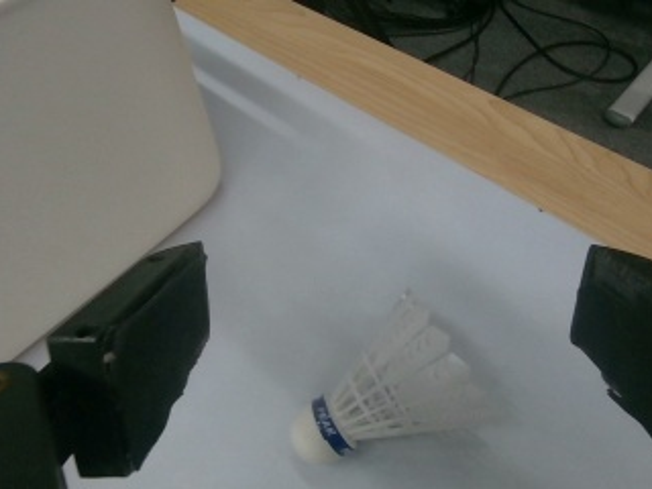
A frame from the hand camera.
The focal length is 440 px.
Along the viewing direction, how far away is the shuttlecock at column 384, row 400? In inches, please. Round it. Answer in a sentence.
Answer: Seen from the camera, the shuttlecock at column 384, row 400 lies at a depth of 7 in.
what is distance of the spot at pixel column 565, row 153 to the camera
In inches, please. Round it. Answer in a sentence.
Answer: The distance between the lens and the spot at pixel column 565, row 153 is 12 in.
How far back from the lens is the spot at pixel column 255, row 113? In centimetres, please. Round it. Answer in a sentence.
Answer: In camera coordinates, the spot at pixel column 255, row 113 has a depth of 32 cm.
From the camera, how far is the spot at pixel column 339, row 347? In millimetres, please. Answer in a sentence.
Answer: The spot at pixel column 339, row 347 sits 224 mm from the camera.
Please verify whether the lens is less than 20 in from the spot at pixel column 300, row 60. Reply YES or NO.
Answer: YES
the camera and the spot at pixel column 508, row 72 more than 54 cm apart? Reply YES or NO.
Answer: YES
